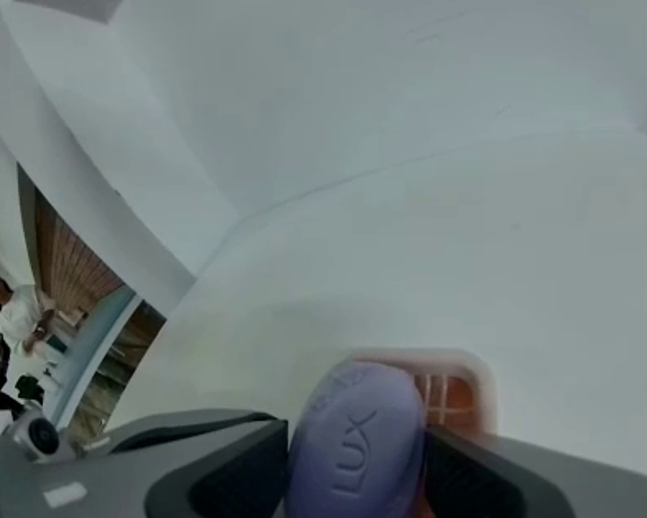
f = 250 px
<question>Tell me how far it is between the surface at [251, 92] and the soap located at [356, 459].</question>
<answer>0.494 m</answer>
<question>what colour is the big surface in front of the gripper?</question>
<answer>plain white</answer>
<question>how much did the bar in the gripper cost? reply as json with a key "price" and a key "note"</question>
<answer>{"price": null, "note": "can't tell the price from a photo"}</answer>
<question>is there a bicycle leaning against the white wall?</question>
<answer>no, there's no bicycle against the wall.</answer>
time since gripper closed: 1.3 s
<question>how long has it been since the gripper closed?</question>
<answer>1.3 s</answer>
